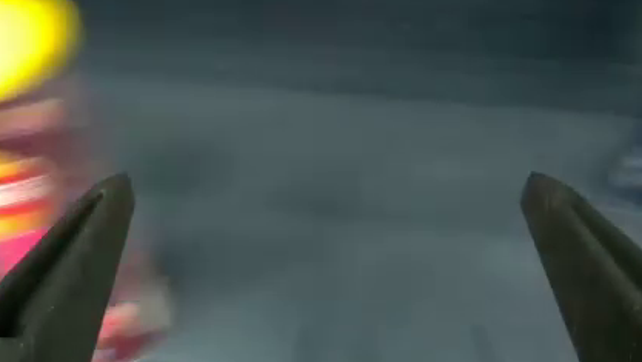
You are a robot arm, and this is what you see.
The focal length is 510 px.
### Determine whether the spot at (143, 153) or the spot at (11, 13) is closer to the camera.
spot at (11, 13)

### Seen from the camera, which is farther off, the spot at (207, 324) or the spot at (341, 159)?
spot at (341, 159)

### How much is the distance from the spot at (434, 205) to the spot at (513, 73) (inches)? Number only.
6.1

